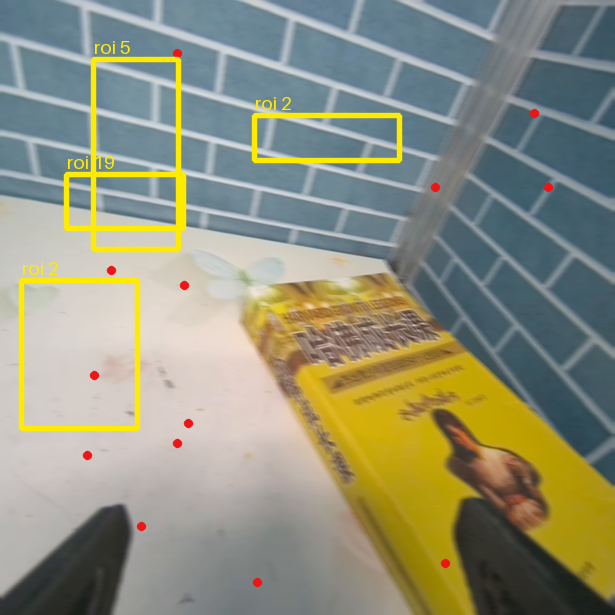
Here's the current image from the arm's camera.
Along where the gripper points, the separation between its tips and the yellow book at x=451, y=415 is 13.4 centimetres.
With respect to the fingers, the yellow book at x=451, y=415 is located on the right.
